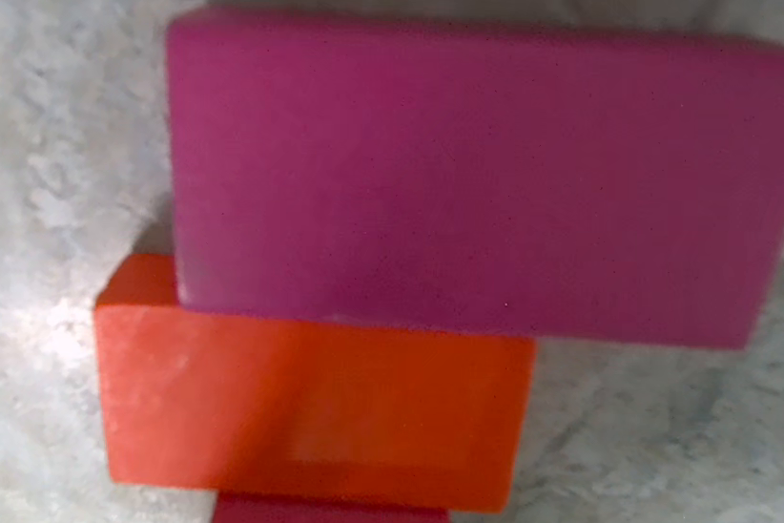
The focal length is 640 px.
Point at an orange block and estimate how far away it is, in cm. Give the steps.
Pixel: (266, 407)
Opposite edges: (98, 363), (521, 423)
Apparent size = sqrt((521 - 98)**2 + (423 - 363)**2) = 427 px
Real size ~ 5.2 cm
Distance from the camera = focal length * real size / apparent size = 640 * 5.2 / 427 = 7.8 cm
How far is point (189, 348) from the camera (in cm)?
7.7
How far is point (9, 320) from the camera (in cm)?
9.0
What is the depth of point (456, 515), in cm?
10.2
